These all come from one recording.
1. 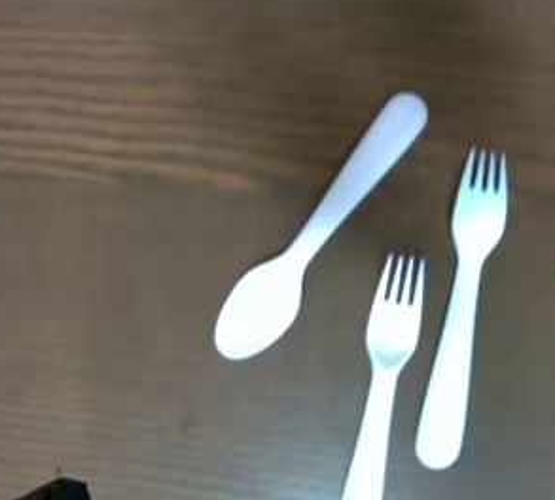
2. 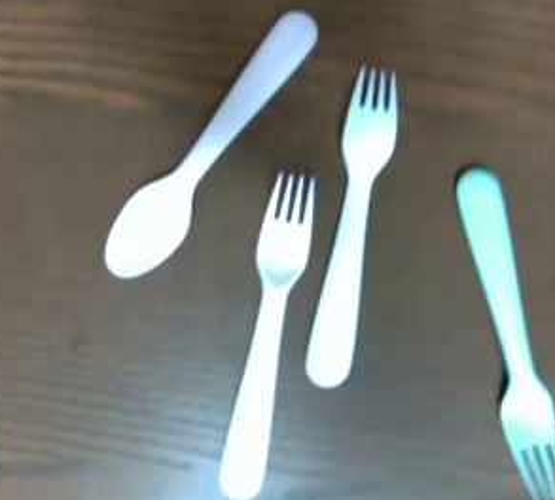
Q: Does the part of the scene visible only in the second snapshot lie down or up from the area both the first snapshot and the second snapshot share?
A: Down.
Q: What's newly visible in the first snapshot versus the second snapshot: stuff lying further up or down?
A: Up.
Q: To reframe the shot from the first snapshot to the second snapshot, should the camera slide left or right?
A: Right.
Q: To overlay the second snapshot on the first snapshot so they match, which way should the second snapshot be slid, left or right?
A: Right.
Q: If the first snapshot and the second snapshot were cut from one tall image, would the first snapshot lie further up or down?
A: Up.
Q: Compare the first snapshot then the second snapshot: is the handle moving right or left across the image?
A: Left.
